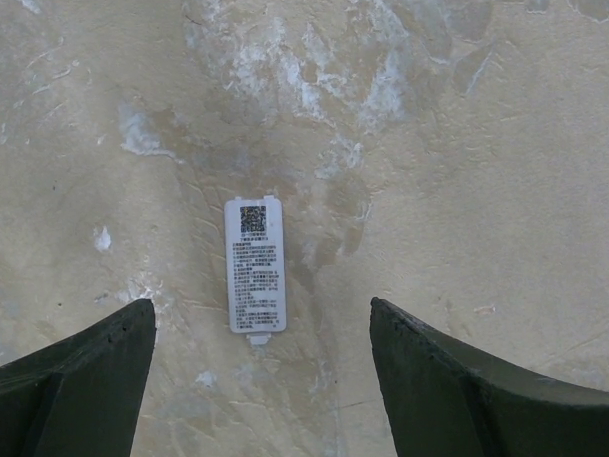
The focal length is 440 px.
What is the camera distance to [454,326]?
0.656 ft

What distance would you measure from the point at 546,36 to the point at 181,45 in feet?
0.482

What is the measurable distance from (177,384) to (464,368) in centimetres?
14.3

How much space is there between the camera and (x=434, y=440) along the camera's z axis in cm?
9.4

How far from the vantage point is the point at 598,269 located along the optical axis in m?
0.202

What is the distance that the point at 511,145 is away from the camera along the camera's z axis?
0.620 feet

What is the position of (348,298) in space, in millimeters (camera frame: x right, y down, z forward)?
(19, 31, 193)

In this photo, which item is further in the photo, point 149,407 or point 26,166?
point 149,407

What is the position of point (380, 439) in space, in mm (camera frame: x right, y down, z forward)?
(35, 99, 206)

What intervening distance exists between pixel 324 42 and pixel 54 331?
0.551 feet

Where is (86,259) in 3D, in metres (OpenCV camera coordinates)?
(-0.093, 0.013, 0.178)

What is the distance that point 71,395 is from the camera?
3.13 inches

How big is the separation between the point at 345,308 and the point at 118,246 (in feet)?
0.334

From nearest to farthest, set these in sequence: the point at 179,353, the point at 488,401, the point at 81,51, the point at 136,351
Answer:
1. the point at 488,401
2. the point at 136,351
3. the point at 81,51
4. the point at 179,353

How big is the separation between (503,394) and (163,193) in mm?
145

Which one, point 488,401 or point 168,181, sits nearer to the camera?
point 488,401

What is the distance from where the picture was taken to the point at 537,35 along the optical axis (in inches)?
7.20

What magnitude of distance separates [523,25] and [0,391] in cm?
20.9

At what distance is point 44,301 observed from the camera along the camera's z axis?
0.179m

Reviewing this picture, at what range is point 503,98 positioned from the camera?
186 millimetres

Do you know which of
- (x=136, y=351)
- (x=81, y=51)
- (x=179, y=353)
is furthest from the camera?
(x=179, y=353)

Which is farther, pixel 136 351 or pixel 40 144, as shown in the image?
pixel 40 144

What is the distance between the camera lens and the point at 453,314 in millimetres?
199
